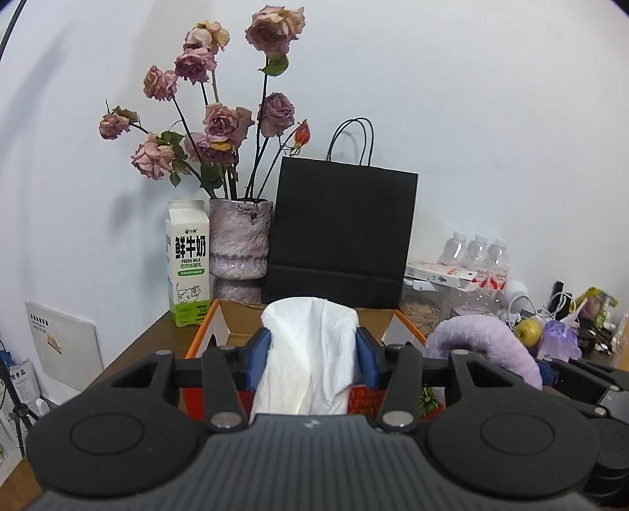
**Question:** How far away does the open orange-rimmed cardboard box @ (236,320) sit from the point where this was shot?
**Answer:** 49.7 centimetres

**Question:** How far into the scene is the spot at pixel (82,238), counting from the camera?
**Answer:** 64.6 centimetres

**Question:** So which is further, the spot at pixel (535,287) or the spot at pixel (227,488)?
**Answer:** The spot at pixel (535,287)

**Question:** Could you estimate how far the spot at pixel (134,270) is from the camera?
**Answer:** 66.4 centimetres

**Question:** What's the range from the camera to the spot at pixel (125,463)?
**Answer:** 3.7 centimetres

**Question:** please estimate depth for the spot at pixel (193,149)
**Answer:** 50.2 centimetres

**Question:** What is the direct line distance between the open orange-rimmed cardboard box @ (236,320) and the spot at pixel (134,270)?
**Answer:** 37.8 centimetres

